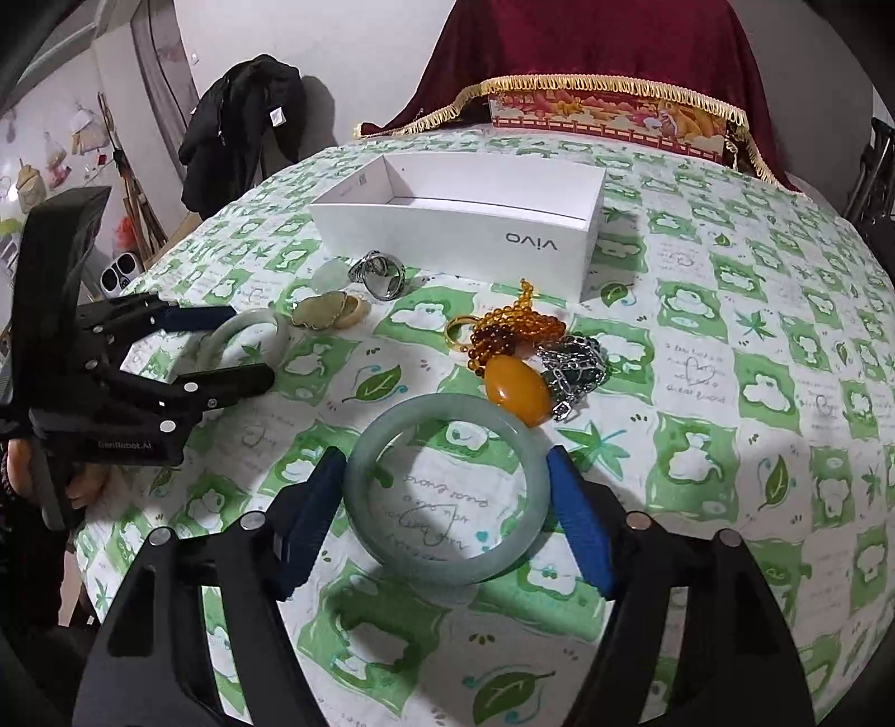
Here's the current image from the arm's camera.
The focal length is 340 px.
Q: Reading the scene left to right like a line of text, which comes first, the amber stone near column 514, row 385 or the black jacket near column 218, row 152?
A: the black jacket
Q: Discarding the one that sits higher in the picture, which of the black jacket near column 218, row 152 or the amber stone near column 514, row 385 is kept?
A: the amber stone
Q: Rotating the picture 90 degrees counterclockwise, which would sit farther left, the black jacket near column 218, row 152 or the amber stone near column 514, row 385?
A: the black jacket
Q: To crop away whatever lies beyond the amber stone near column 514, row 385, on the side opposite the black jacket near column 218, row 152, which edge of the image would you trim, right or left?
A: right
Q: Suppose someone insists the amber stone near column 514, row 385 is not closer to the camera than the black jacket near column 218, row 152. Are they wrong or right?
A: wrong
